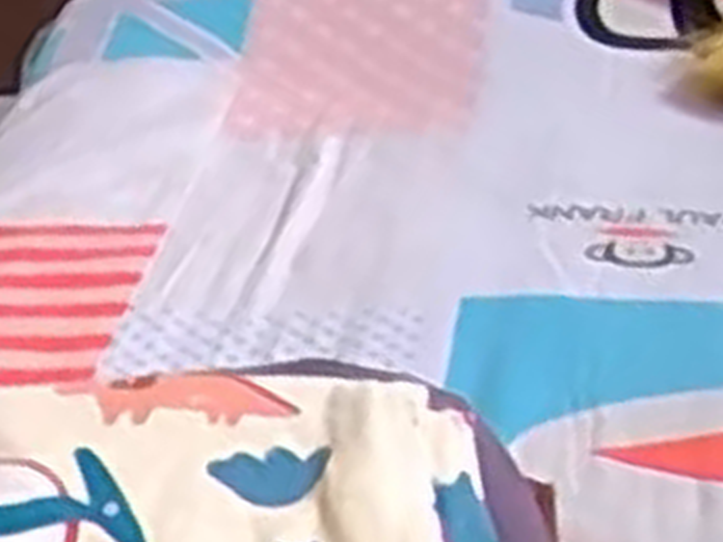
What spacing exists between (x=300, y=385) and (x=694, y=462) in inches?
8.74

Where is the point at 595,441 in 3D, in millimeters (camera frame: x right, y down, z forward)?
(105, 76, 716)

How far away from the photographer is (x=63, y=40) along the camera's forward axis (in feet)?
3.74

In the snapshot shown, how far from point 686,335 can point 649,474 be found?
0.10m

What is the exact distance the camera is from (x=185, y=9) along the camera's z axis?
1.10 m

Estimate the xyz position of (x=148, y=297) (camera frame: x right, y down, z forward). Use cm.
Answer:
(-11.1, 1.4, 84.6)

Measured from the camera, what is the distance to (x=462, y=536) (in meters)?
0.51

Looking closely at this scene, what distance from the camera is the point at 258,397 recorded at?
55.1 centimetres

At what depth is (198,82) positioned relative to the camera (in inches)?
41.81

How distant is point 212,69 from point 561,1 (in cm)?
23.9

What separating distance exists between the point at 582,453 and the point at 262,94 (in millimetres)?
424

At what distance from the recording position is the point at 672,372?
2.462ft

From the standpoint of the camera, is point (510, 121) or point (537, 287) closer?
point (537, 287)

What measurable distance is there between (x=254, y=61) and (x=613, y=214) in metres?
0.29

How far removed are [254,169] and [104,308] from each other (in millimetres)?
164

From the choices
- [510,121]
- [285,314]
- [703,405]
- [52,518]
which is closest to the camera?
[52,518]

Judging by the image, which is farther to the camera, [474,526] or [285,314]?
[285,314]

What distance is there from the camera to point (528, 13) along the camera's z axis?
3.514 ft

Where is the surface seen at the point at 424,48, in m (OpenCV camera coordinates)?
(0.042, -0.145, 1.061)

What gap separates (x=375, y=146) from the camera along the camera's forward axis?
96.8 cm

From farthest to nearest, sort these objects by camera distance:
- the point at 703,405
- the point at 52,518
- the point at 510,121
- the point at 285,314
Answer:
the point at 510,121 → the point at 285,314 → the point at 703,405 → the point at 52,518

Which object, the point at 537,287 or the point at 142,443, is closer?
the point at 142,443

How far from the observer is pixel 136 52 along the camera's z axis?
3.608 feet
